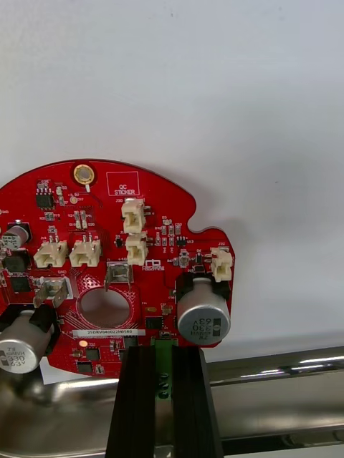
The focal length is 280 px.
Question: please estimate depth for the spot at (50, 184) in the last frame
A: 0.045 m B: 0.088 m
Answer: B

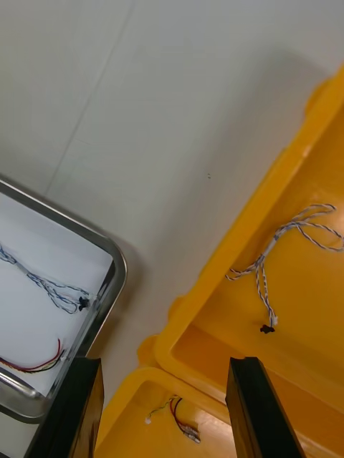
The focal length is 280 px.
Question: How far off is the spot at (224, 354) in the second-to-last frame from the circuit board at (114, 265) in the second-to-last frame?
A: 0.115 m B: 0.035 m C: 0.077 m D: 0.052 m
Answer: C

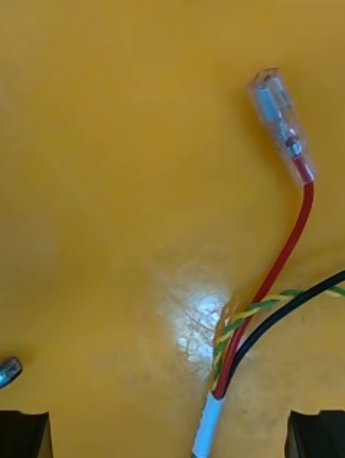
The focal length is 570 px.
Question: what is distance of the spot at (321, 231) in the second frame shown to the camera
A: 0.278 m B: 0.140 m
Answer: A

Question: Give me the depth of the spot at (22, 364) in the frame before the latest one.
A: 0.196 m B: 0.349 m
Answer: B

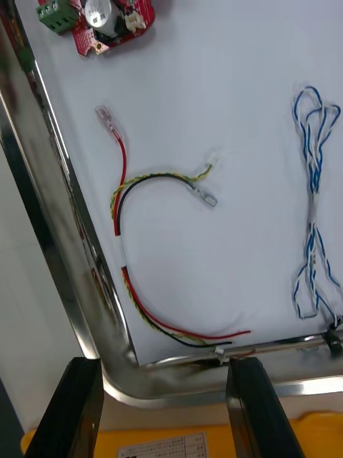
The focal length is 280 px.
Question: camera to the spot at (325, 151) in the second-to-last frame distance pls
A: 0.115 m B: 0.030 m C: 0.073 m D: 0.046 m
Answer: A

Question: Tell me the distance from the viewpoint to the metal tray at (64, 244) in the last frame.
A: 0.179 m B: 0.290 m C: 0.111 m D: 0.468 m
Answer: A

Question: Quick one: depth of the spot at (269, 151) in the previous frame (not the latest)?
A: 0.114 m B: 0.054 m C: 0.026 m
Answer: A

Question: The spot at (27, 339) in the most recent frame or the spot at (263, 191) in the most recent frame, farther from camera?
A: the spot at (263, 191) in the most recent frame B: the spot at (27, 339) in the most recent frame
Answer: B

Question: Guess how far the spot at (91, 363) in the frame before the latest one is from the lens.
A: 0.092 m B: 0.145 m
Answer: B

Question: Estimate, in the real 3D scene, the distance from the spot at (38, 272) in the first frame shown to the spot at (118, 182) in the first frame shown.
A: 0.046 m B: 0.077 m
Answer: A

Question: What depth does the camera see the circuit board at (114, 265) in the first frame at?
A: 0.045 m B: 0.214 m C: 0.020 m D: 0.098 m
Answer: D

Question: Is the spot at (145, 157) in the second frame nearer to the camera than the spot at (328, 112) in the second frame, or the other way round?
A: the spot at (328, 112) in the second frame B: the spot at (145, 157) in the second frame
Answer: A

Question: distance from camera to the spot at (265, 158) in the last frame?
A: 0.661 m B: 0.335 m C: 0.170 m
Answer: C

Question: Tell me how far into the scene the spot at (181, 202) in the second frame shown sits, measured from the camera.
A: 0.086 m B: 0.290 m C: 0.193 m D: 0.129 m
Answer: B

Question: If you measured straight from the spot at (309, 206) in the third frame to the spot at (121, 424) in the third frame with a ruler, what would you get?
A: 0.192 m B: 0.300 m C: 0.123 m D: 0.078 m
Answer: D

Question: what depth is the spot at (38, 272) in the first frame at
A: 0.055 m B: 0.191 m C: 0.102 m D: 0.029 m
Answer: C

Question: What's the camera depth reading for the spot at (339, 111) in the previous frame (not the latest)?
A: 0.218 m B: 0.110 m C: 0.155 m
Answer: B

